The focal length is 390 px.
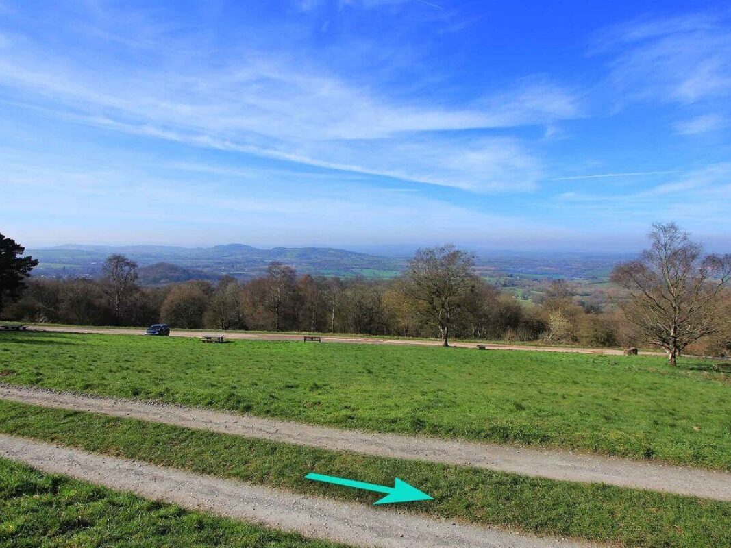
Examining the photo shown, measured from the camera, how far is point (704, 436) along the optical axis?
10431 millimetres

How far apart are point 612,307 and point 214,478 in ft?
171

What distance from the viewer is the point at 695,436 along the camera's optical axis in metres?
10.3

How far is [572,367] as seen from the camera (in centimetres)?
2511

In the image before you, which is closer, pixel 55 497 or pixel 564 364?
pixel 55 497

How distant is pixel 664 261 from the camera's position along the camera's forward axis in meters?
26.5

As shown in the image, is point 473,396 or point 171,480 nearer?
point 171,480

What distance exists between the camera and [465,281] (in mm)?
37413

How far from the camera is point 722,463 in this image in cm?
873

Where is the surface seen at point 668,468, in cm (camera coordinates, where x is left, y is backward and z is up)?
(-644, -855, -416)

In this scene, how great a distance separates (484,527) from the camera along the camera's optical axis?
6380mm

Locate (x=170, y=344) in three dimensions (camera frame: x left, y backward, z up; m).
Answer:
(14.39, -28.60, -5.19)

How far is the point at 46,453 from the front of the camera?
8.11 metres

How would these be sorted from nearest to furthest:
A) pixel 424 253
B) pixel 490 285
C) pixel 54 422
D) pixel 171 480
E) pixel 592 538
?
1. pixel 592 538
2. pixel 171 480
3. pixel 54 422
4. pixel 424 253
5. pixel 490 285

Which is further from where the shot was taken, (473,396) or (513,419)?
(473,396)

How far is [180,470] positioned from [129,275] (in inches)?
2246

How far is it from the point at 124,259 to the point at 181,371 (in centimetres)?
4803

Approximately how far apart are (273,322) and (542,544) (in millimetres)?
53984

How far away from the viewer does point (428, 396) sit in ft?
43.4

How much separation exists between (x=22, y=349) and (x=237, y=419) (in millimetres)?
16933

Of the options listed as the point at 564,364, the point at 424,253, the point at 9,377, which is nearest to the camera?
the point at 9,377

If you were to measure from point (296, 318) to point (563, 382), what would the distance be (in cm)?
4632

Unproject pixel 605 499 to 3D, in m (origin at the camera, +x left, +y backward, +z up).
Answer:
(-4.34, -7.22, -4.07)
